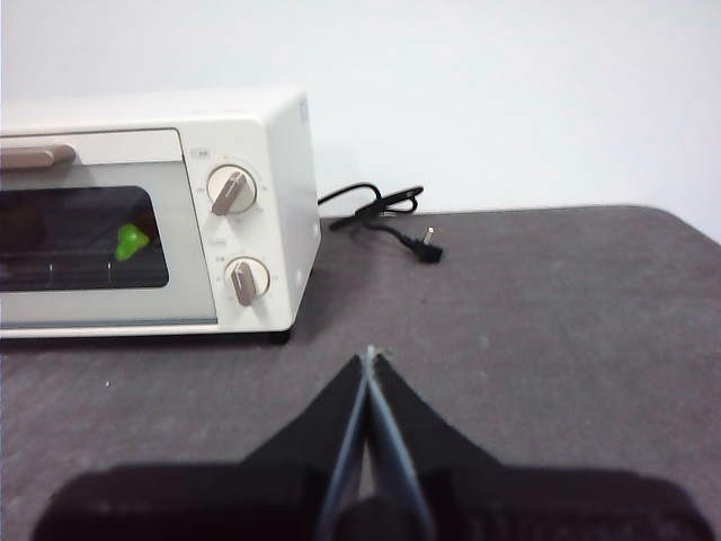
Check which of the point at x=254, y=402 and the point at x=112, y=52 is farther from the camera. The point at x=112, y=52
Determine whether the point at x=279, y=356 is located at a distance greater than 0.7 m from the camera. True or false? False
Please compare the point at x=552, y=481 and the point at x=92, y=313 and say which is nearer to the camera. The point at x=552, y=481
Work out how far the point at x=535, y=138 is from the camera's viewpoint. 0.730 m
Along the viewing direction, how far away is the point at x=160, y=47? 0.682 m
